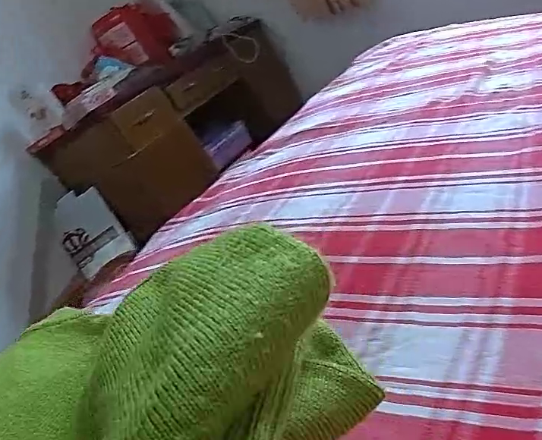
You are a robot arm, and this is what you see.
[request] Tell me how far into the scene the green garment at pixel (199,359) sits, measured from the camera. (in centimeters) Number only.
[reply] 8.5
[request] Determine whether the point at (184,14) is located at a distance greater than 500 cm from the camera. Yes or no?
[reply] No
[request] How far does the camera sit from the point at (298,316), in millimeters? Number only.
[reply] 100
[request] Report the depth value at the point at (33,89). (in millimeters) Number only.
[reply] 1646
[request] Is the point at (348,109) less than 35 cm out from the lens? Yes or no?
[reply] No
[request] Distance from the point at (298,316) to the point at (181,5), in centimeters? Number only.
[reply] 244.8
